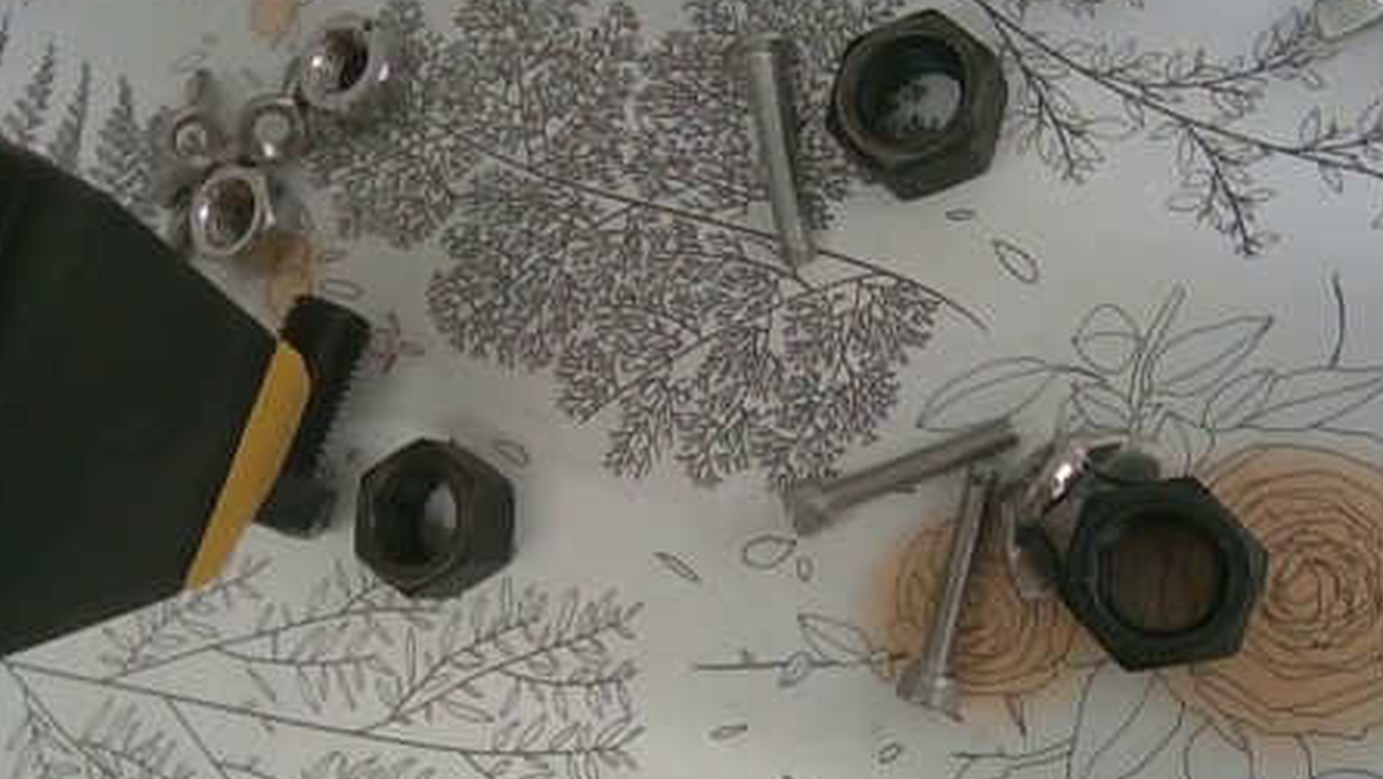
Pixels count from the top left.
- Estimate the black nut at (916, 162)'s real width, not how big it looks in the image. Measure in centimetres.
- 2.7 centimetres
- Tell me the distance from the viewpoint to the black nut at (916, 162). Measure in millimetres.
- The black nut at (916, 162) sits about 175 millimetres away.
